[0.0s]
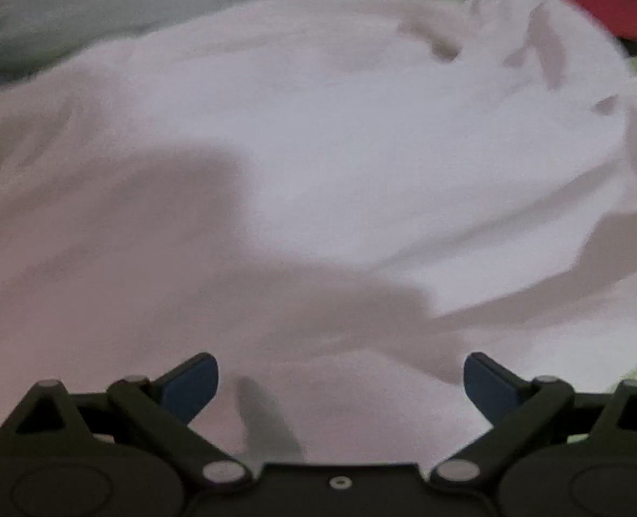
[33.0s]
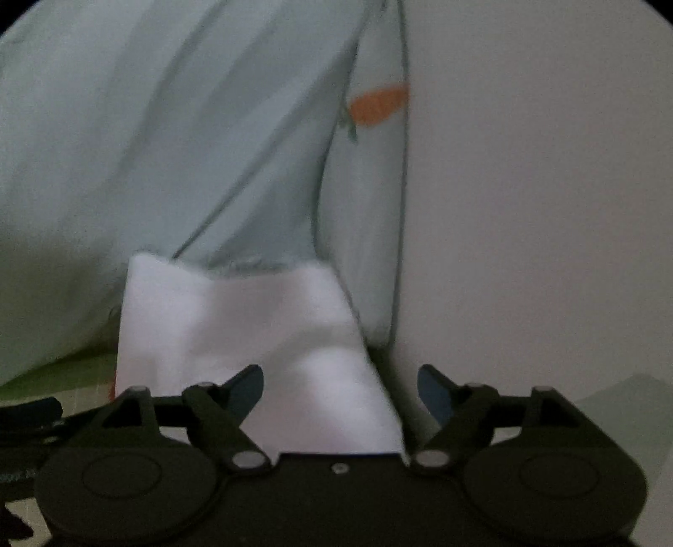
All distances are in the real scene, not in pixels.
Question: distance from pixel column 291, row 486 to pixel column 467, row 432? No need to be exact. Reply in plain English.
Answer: The distance from pixel column 291, row 486 to pixel column 467, row 432 is 4 centimetres.

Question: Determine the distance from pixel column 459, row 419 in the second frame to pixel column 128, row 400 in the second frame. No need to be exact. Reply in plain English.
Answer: The estimated distance from pixel column 128, row 400 in the second frame to pixel column 459, row 419 in the second frame is 9 centimetres.

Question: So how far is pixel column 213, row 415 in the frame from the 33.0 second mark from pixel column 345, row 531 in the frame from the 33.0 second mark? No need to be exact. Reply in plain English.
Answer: Pixel column 213, row 415 in the frame from the 33.0 second mark and pixel column 345, row 531 in the frame from the 33.0 second mark sit about 5 centimetres from each other.

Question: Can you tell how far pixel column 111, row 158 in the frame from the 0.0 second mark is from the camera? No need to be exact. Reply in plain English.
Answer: The camera's distance to pixel column 111, row 158 in the frame from the 0.0 second mark comes out to 28 centimetres.

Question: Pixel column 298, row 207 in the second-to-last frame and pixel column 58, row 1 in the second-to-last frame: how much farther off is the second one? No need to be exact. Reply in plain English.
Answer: Behind pixel column 298, row 207 in the second-to-last frame, at a greater camera distance, sits pixel column 58, row 1 in the second-to-last frame, by 11 centimetres.

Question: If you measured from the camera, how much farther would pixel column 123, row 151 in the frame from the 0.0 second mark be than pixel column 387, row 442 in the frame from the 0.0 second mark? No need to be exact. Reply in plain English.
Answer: Measured from the camera, pixel column 123, row 151 in the frame from the 0.0 second mark sits behind pixel column 387, row 442 in the frame from the 0.0 second mark by 12 centimetres.

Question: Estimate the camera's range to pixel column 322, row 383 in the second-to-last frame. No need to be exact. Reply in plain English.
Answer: Relative to the camera, pixel column 322, row 383 in the second-to-last frame sits at a depth of 18 centimetres.

